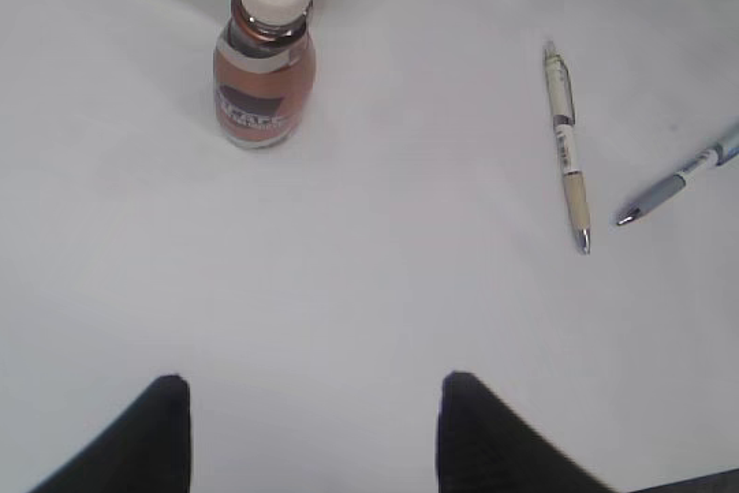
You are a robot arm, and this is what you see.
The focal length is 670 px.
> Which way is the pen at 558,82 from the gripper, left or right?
Right for the pen at 558,82.
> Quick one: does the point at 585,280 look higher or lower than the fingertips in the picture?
In the picture, the point at 585,280 appears higher than the fingertips.
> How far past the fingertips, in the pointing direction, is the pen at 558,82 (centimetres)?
37.8 centimetres in the pointing direction.
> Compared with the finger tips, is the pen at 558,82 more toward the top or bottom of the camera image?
The pen at 558,82 is closer to the top edge than the finger tips.
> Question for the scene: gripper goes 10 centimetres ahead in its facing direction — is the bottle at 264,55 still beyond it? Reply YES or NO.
YES
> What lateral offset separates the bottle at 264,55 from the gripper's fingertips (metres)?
About 0.022 metres left, I think.
